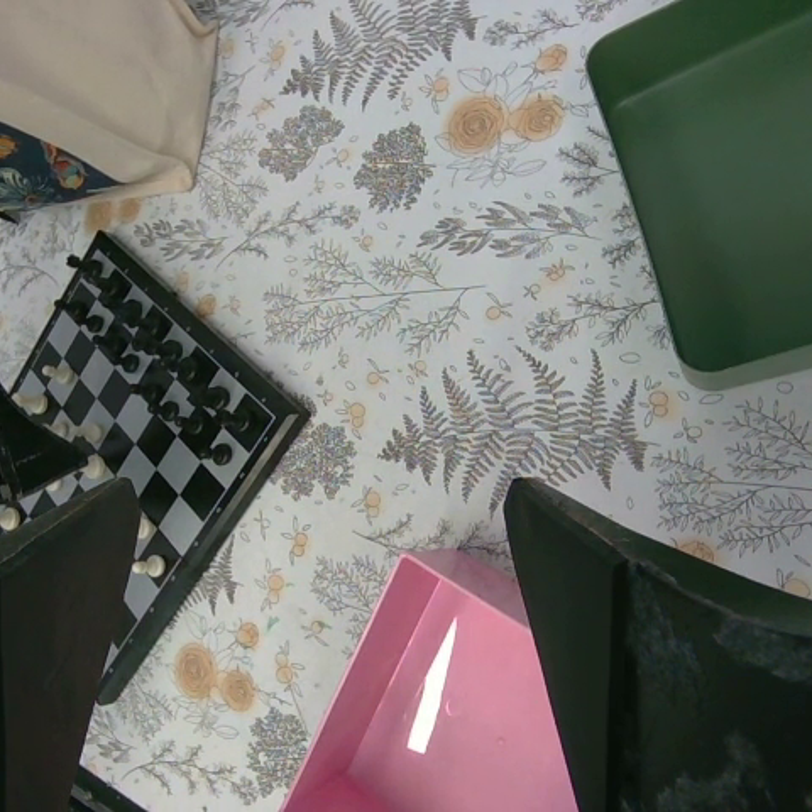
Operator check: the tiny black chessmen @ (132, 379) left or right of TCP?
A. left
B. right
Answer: A
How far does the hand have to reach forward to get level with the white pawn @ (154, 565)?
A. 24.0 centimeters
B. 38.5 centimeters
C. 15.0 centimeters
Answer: C
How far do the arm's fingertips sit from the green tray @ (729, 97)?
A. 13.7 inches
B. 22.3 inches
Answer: A
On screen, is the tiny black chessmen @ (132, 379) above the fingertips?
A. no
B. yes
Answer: B
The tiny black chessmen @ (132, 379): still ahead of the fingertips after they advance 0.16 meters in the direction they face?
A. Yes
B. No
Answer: A
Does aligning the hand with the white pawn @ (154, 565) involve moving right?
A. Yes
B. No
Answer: B
